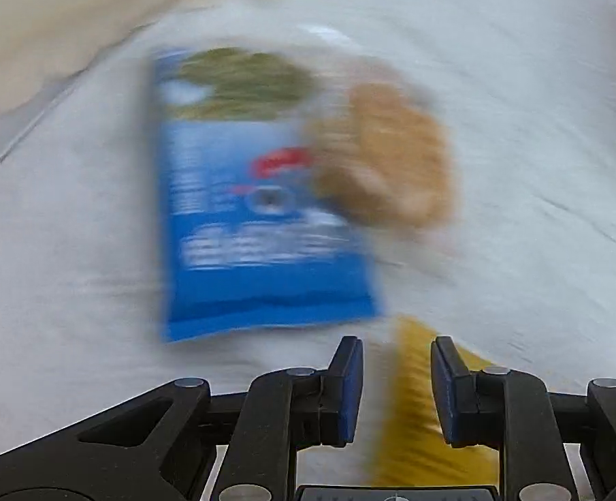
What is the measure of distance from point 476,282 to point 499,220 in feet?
0.125

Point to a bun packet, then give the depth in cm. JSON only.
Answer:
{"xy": [386, 158], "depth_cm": 20.8}

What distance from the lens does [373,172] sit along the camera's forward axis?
204 mm

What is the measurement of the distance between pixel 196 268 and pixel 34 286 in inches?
3.00

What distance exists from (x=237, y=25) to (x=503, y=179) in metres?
0.167

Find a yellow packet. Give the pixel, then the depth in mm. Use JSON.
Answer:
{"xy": [402, 423], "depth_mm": 193}

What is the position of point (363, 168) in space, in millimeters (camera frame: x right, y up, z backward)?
(22, 33, -204)

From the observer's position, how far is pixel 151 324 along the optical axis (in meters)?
0.200

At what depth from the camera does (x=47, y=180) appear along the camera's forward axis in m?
0.212

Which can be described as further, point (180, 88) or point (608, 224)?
point (608, 224)

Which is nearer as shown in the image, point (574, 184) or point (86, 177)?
point (86, 177)

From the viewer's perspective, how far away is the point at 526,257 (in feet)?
0.790

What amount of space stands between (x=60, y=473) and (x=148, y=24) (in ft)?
0.805

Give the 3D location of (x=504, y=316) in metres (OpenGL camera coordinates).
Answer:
(0.092, -0.032, -0.227)

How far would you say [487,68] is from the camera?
282 mm

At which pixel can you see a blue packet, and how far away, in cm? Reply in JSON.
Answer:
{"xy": [255, 200], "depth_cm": 20.3}

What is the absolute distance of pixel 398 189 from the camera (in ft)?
0.678

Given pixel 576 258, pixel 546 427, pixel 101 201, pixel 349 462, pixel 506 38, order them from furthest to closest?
pixel 506 38 → pixel 576 258 → pixel 101 201 → pixel 349 462 → pixel 546 427

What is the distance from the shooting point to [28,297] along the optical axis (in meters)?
0.194

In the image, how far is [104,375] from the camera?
0.190 m
